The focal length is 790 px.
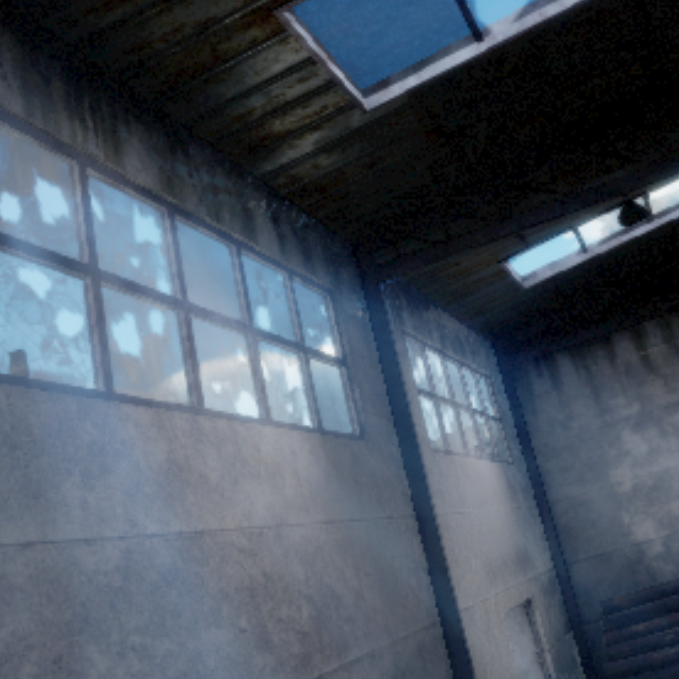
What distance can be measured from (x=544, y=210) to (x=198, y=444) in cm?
613

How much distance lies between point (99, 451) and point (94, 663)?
1.33m

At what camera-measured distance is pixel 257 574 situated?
699 cm

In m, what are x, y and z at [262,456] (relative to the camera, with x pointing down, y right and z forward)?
(1.07, -0.64, 7.66)

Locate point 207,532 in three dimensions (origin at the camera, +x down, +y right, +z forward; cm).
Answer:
(149, -95, 658)

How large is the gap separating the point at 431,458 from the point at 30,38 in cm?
779

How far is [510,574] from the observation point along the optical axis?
13.9 metres

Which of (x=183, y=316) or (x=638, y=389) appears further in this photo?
(x=638, y=389)

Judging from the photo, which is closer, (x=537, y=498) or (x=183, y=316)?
(x=183, y=316)

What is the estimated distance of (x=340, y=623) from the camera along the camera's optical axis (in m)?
7.97

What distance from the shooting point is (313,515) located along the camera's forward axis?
8.18 m

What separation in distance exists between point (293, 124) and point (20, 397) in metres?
4.59

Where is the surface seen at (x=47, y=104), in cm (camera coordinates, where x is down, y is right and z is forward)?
(-181, -213, 652)

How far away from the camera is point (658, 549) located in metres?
16.5

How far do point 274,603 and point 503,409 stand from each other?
11.4 m

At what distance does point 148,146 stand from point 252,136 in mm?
1485

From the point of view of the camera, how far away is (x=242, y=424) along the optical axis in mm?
7534

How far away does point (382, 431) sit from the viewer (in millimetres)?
10560

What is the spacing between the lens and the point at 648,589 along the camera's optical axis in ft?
49.9

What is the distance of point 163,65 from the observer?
7.50 metres
